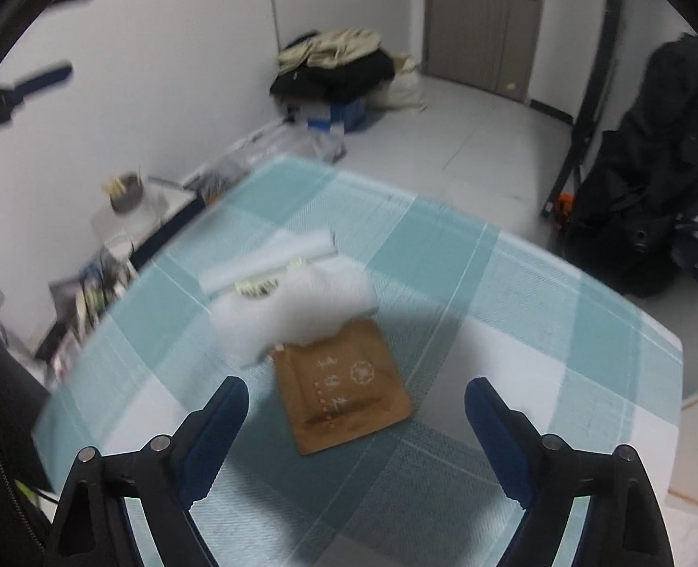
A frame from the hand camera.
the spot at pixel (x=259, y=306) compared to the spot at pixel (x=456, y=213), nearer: The spot at pixel (x=259, y=306)
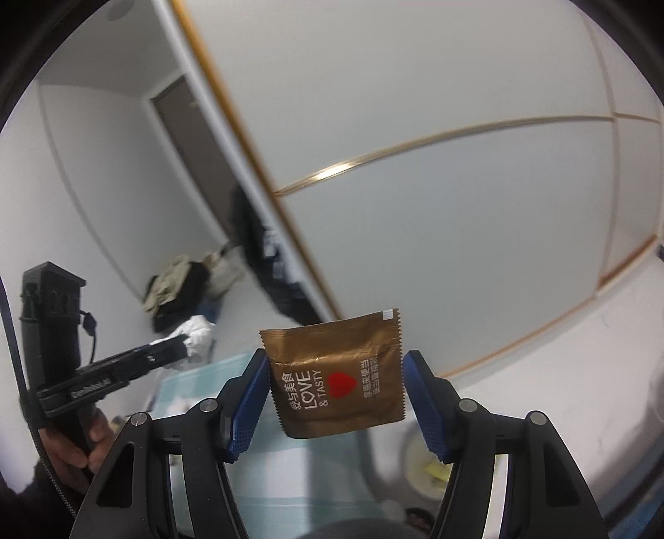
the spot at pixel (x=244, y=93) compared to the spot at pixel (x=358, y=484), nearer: The spot at pixel (x=244, y=93)
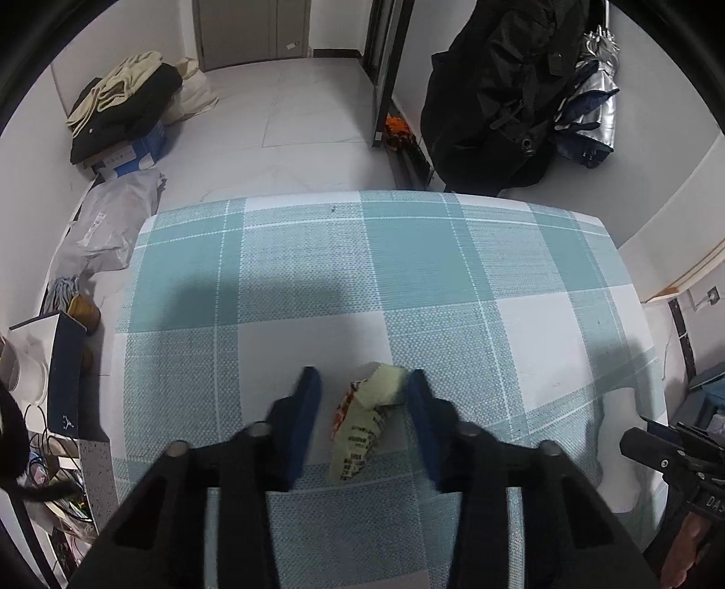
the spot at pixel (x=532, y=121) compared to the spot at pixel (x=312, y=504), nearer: The spot at pixel (x=312, y=504)
